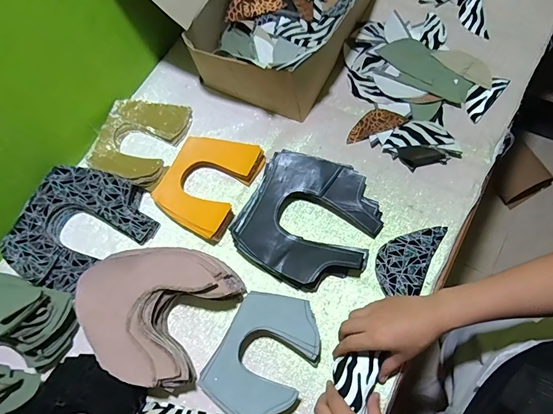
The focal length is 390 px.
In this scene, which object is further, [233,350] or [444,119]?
[444,119]

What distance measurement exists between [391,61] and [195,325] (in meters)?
0.52

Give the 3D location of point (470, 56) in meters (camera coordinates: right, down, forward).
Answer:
(0.326, -0.250, 0.636)

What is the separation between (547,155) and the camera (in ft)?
4.25

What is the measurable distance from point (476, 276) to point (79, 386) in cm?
109.7

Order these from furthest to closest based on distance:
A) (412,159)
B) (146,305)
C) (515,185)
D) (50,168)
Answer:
(515,185)
(50,168)
(412,159)
(146,305)

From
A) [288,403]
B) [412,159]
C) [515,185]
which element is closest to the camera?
[288,403]

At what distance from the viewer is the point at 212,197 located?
2.048ft

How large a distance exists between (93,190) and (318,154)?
345 millimetres

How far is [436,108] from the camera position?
0.61m

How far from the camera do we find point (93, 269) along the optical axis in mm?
527

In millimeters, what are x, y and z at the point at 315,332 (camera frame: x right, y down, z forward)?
(50, 160, 474)

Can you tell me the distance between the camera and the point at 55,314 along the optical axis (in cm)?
53.8

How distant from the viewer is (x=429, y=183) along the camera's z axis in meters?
0.56

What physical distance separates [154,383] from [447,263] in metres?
0.41

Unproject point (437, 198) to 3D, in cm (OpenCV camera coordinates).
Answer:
(24.0, -1.1, 55.1)

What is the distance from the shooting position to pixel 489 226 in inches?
47.03

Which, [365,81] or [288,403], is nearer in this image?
[288,403]

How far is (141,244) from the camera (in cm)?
60.9

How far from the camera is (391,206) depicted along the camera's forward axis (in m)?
0.56

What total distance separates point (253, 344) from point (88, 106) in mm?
466

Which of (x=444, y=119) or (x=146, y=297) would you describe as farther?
(x=444, y=119)

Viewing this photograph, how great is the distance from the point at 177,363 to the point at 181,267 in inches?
4.80
